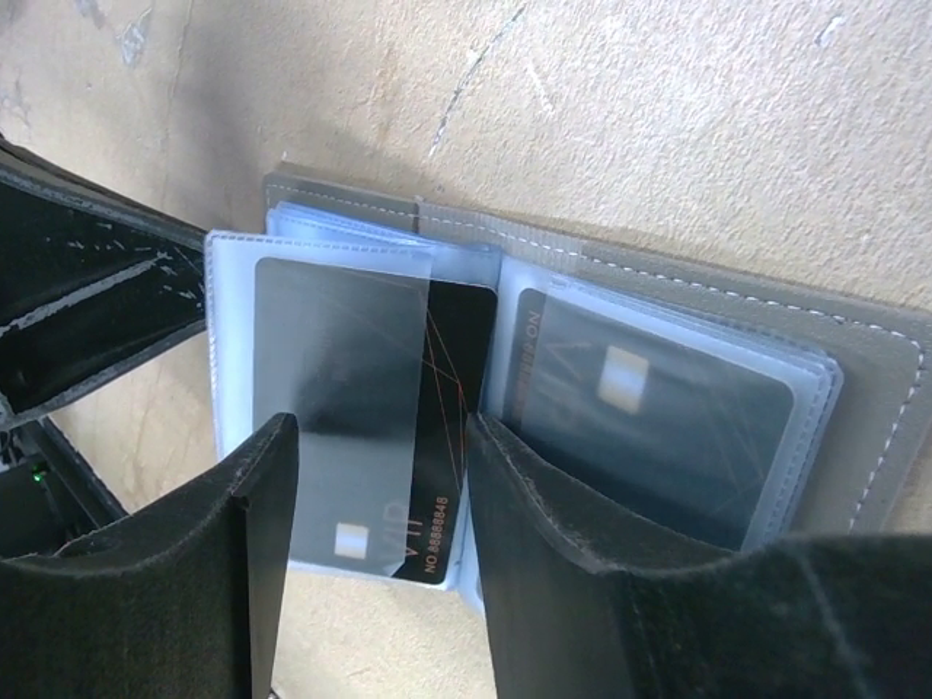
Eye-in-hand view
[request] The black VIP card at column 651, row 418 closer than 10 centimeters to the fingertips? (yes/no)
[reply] yes
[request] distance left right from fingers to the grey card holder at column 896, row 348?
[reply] right by 80 millimeters
